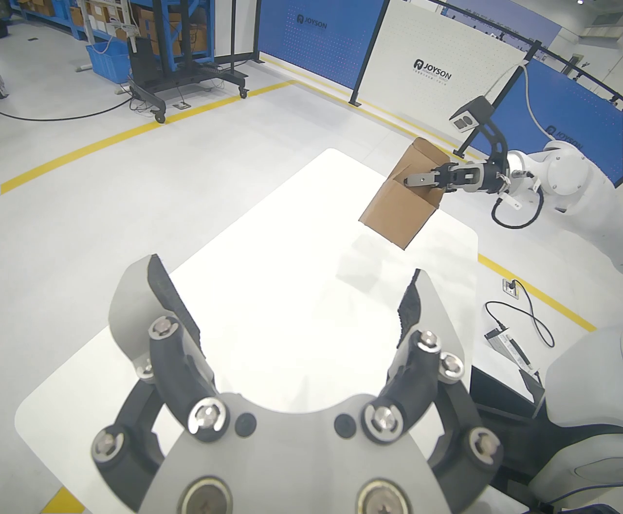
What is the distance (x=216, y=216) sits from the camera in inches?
52.61

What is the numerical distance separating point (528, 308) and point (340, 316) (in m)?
1.763

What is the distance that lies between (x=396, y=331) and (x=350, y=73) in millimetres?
3338

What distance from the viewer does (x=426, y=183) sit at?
1.246 feet

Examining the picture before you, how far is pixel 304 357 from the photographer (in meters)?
0.399

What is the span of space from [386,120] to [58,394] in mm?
3465

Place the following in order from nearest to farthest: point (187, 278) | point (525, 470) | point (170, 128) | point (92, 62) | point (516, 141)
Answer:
point (187, 278)
point (525, 470)
point (170, 128)
point (92, 62)
point (516, 141)

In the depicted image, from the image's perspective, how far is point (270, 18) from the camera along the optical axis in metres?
2.708

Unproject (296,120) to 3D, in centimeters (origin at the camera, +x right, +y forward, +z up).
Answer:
(-1.0, 226.8, 139.2)

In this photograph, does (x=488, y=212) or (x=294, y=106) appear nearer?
(x=488, y=212)

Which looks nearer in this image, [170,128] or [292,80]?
[170,128]

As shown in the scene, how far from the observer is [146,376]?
0.074 m

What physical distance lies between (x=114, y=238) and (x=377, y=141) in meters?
2.453

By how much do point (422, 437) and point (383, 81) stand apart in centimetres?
336.5

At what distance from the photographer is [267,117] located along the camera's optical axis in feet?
7.142

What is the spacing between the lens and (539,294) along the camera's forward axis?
155.1 cm

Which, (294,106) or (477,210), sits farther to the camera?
(294,106)

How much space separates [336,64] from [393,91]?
0.785 m

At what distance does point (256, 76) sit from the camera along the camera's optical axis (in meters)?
2.761

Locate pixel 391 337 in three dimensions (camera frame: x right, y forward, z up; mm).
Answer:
(188, 463, -152)

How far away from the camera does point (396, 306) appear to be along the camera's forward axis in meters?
0.510

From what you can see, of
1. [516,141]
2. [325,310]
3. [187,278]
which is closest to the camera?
[187,278]

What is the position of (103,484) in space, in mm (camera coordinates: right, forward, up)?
(-232, 243, -267)
